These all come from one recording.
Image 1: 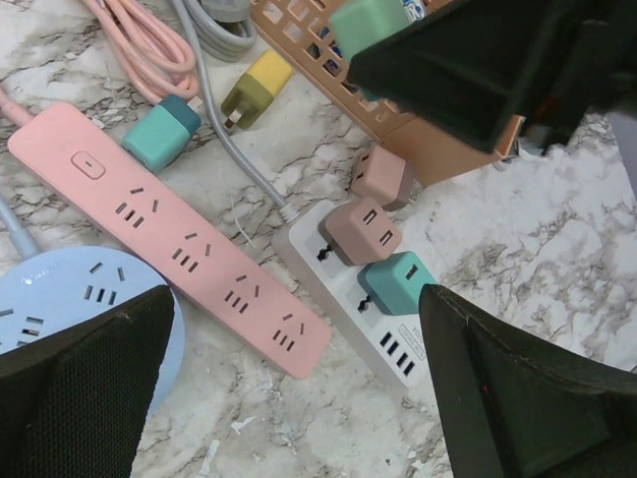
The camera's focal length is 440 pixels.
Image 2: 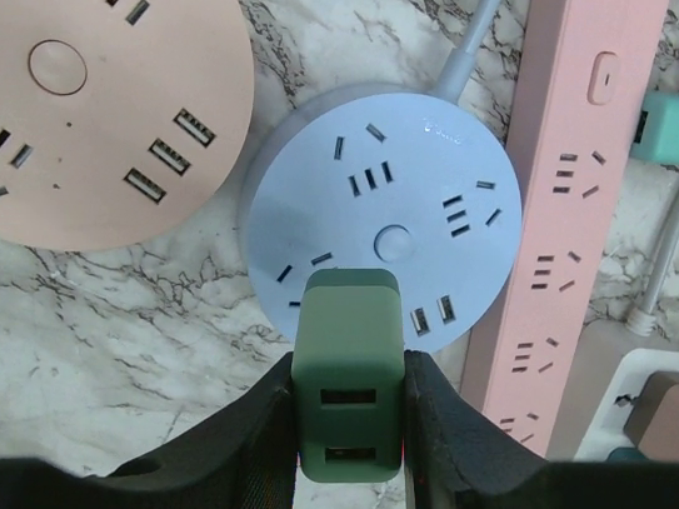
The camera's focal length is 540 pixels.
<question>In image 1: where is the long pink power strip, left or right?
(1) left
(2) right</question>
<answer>(1)</answer>
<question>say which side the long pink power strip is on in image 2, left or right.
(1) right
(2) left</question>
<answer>(1)</answer>
